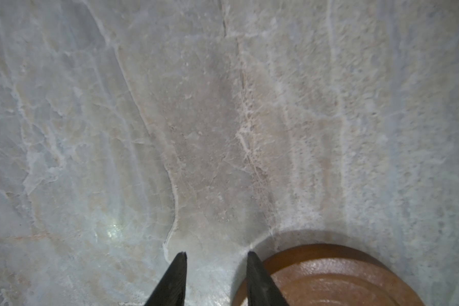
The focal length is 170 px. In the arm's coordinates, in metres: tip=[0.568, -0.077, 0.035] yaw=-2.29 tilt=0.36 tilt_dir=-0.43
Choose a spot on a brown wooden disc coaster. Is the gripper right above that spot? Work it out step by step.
Brown wooden disc coaster: at (321, 275)
Spot straight below the gripper: (216, 248)
Gap right in the picture ≈ 0.057 m
Gap up in the picture ≈ -0.006 m
Picture right, in the arm's axes = (cos(yaw), sin(yaw)) = (cos(-2.29), sin(-2.29)) = (-0.659, -0.752)
Picture up, in the arm's axes = (-sin(yaw), cos(yaw)) = (0.752, -0.659)
Move = gap right × picture right + gap up × picture up = 0.057 × (-0.659, -0.752) + (-0.006) × (0.752, -0.659) = (-0.042, -0.039) m
New position = tip + move = (0.568, -0.077) + (-0.042, -0.039) = (0.526, -0.116) m
Distance to move = √((-0.042)² + (-0.039)²) = 0.057 m
Lined up (within 0.02 m)? 0.057 ≥ 0.02, so no
